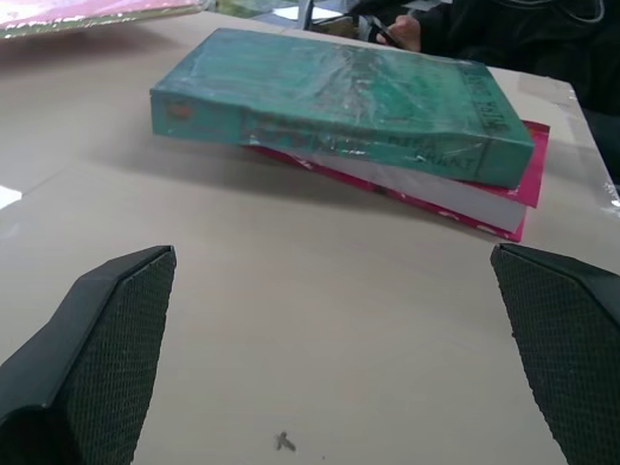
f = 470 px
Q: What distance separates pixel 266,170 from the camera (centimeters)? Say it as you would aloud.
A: Thirty-one centimetres.
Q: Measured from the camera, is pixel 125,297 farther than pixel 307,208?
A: Nope.
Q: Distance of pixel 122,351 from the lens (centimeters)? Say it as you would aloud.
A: Seven centimetres.
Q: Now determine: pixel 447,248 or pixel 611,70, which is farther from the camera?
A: Pixel 611,70.
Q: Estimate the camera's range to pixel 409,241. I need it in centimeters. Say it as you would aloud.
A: Twenty-six centimetres.
